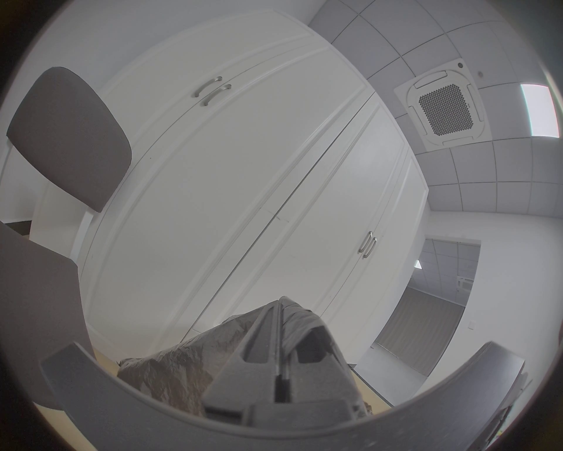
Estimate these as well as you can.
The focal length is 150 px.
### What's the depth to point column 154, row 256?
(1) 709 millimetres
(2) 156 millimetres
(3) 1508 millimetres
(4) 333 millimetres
(4)

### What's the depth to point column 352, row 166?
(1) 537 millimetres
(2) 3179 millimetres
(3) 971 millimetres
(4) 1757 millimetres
(1)

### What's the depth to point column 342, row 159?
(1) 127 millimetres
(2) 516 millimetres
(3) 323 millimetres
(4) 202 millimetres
(2)

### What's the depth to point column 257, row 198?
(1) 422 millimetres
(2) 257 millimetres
(1)

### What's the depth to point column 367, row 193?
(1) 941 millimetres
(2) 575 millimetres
(2)

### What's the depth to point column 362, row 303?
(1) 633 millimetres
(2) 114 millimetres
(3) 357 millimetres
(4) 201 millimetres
(1)

